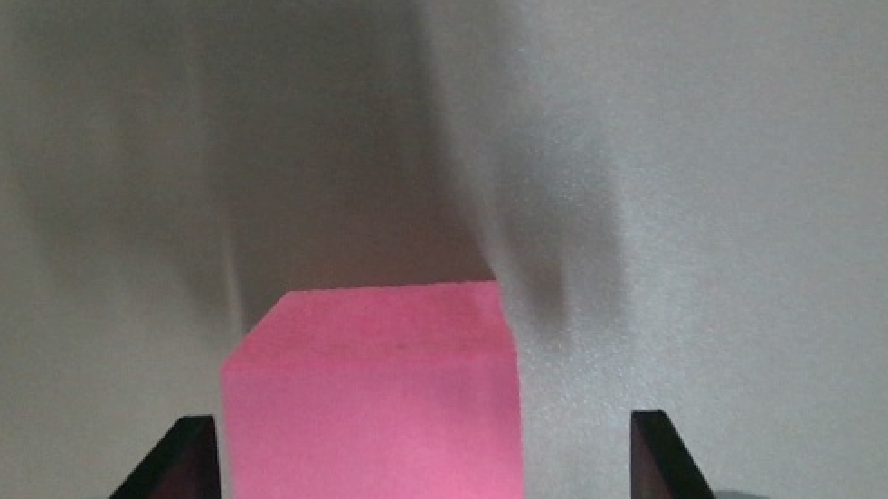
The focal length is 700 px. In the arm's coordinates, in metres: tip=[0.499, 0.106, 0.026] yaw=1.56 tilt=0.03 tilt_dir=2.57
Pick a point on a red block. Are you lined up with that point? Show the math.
Red block: at (378, 445)
Where the gripper would land: (426, 422)
Gap right in the picture ≈ -0.008 m
Gap up in the picture ≈ 0.007 m (as if seen from straight overhead; perspective puts the point's pixel below the landing spot)
Picture right, in the arm's axes = (cos(yaw), sin(yaw)) = (cos(1.56), sin(1.56)) = (0.011, 1.000)
Picture up, in the arm's axes = (-sin(yaw), cos(yaw)) = (-1.000, 0.011)
Move = gap right × picture right + gap up × picture up = -0.008 × (0.011, 1.000) + 0.007 × (-1.000, 0.011) = (-0.007, -0.008) m
Target = tip + move = (0.499, 0.106) + (-0.007, -0.008) = (0.492, 0.098) m
Distance to move = √((-0.007)² + (-0.008)²) = 0.011 m
Lined up (within 0.02 m)? 0.011 < 0.02, so yes
